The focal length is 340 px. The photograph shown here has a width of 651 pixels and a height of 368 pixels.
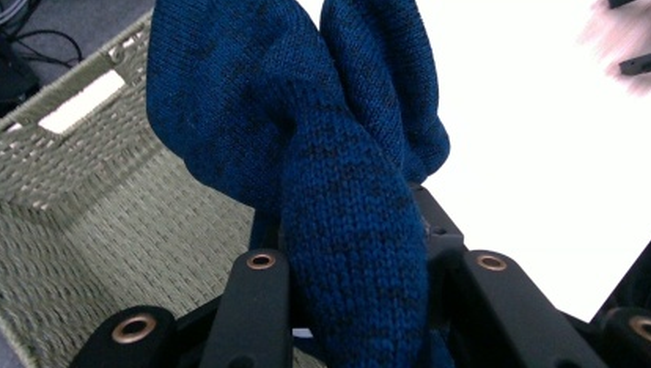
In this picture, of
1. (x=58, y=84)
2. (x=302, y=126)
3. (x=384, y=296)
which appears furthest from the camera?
(x=58, y=84)

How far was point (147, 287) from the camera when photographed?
344 millimetres

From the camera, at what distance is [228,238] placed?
0.354 m

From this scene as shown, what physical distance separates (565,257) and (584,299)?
0.138 ft

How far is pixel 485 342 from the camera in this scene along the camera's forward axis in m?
0.060

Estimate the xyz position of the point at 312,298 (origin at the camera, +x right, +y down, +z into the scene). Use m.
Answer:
(-0.003, 0.024, 0.072)

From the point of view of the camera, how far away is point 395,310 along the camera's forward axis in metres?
0.068

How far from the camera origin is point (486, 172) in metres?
0.366

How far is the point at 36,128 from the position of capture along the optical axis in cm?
30.1

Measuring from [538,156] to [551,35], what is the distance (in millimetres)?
160

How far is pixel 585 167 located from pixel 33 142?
1.794 feet

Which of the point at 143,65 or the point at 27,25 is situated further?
the point at 27,25

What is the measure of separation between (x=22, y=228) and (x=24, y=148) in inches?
3.03

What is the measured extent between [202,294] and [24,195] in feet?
0.667

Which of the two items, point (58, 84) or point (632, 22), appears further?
point (632, 22)

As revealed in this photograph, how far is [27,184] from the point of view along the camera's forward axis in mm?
334

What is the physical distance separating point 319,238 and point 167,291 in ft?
1.068

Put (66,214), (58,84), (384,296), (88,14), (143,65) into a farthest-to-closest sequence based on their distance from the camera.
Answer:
(88,14), (66,214), (143,65), (58,84), (384,296)

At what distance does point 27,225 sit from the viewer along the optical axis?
329 mm

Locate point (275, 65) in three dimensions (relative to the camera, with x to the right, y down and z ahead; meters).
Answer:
(-0.013, -0.032, 0.093)

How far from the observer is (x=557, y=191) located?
357 millimetres

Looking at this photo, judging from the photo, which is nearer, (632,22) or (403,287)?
(403,287)

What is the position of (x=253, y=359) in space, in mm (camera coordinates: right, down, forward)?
(-10, 25, 49)
